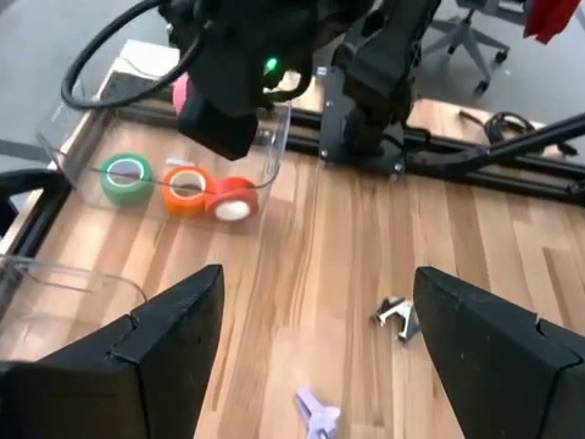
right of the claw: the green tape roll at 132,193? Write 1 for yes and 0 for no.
0
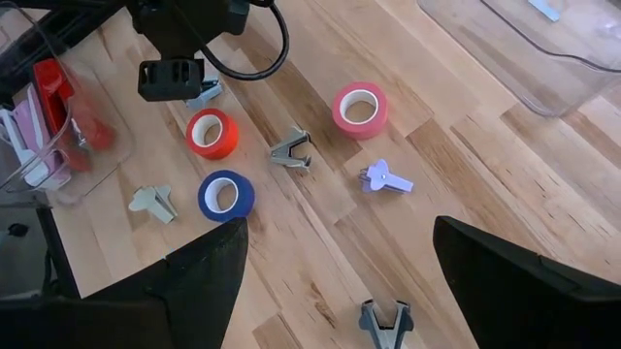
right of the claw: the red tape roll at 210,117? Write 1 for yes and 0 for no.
0
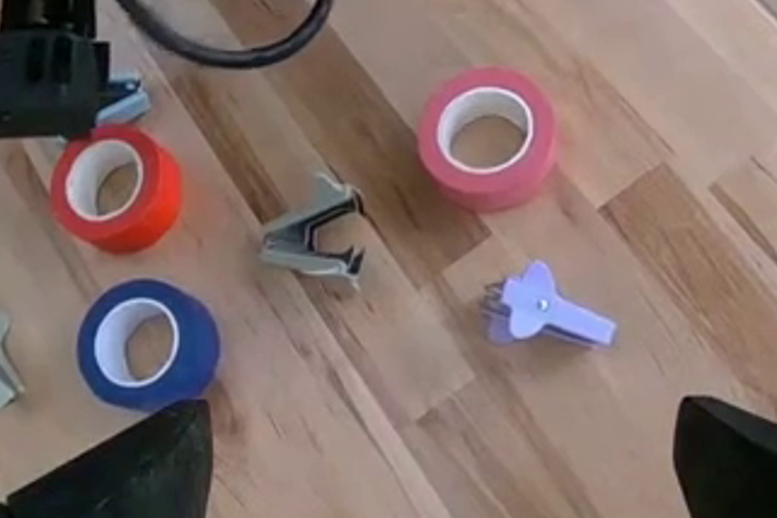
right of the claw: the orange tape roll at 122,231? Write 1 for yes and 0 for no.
0
